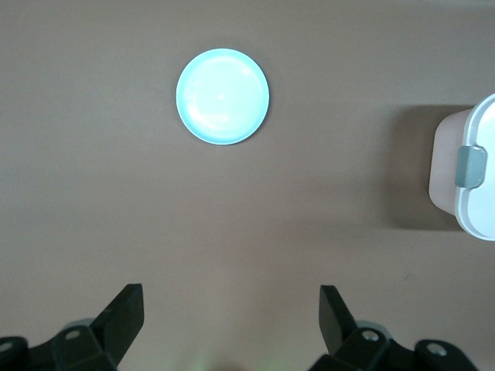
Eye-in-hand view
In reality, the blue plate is 0.187 meters wide.
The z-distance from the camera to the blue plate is 0.606 meters.
